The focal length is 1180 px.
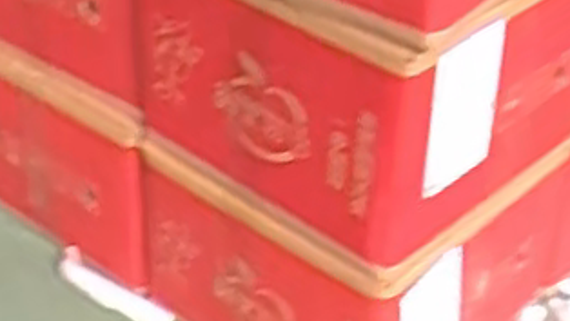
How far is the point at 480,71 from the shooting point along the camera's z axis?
88.6 centimetres

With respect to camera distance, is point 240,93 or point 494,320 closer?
point 240,93

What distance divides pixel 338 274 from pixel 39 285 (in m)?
0.447

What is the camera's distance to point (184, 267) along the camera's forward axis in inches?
43.96

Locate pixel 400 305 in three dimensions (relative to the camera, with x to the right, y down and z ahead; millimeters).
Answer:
(94, 119, 964)

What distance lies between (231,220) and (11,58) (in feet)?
1.035

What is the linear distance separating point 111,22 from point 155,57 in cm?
7.2

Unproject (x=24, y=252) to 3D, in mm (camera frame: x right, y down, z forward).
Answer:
(-293, 104, 1312)

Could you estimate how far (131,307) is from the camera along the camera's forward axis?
120.8 centimetres

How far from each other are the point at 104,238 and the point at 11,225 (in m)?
0.184

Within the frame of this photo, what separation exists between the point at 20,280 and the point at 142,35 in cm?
41.0

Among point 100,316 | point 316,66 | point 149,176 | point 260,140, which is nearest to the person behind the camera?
point 316,66

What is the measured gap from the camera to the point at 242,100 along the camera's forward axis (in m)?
0.957

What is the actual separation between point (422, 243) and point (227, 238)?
190 millimetres

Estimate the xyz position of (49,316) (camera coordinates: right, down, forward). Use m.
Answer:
(-0.253, 0.168, 1.258)

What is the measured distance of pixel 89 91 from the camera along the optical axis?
1156mm

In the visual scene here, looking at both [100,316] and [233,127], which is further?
[100,316]

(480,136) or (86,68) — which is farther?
(86,68)

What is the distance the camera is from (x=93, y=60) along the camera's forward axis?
1131 millimetres

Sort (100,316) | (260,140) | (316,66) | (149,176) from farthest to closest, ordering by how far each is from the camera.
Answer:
(100,316)
(149,176)
(260,140)
(316,66)

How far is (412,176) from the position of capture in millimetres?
896

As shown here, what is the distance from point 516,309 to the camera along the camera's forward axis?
1179 mm

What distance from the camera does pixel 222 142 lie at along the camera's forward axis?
1.029 meters
